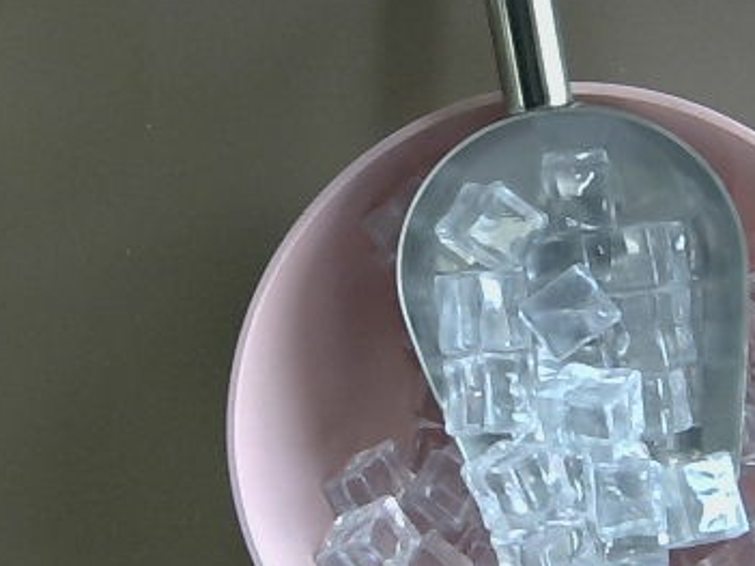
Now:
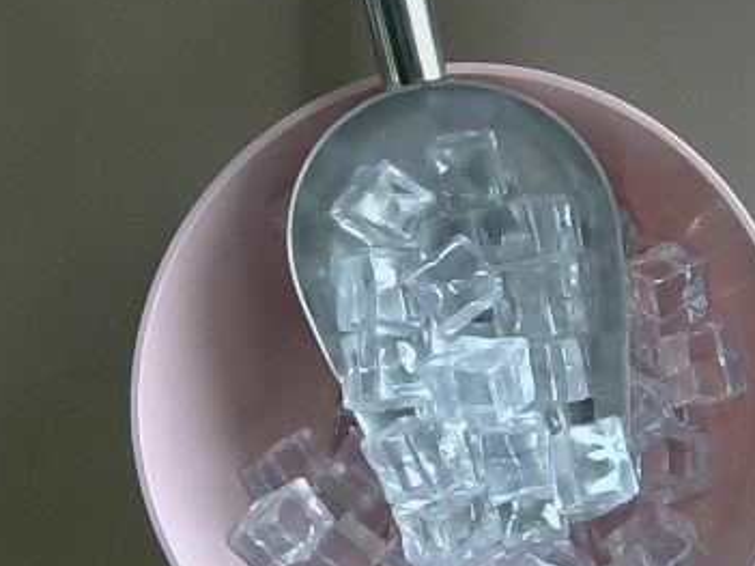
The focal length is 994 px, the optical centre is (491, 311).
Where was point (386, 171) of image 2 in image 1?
[499, 192]
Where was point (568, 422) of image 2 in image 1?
[676, 453]
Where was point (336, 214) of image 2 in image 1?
[442, 233]
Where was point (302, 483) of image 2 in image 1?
[391, 501]
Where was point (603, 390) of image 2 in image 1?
[711, 421]
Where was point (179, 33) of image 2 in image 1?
[256, 20]
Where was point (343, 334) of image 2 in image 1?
[445, 357]
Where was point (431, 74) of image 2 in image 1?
[557, 98]
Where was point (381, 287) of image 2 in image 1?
[486, 309]
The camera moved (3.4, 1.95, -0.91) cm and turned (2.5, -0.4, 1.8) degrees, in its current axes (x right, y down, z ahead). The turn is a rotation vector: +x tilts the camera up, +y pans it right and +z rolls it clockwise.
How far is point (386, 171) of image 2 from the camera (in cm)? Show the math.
In image 1: (499, 192)
Lens distortion: small
Corrected for the turn = (499, 192) rotated by (-2.5, 0.4, -1.8) degrees = (503, 235)
Disparity in x = 503 − 386 = 117 px
Pixels from centre = 503 − 491 = 12 px
Depth = (focal length × move right − pixels from centre × move ahead) / disparity = (994 × 3.4 − 12 × (-0.91)) / 117 = (3379.6 − (-10.92)) / 117 = 3390.52 / 117 = 29.0 cm
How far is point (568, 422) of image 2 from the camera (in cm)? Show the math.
In image 1: (676, 453)
Lens distortion: small
Corrected for the turn = (676, 453) rotated by (-2.5, 0.4, -1.8) degrees = (690, 492)
Disparity in x = 690 − 568 = 122 px
Pixels from centre = 690 − 491 = 199 px
Depth = (focal length × move right − pixels from centre × move ahead) / disparity = (994 × 3.4 − 199 × (-0.91)) / 122 = (3379.6 − (-181.09)) / 122 = 3560.69 / 122 = 29.2 cm
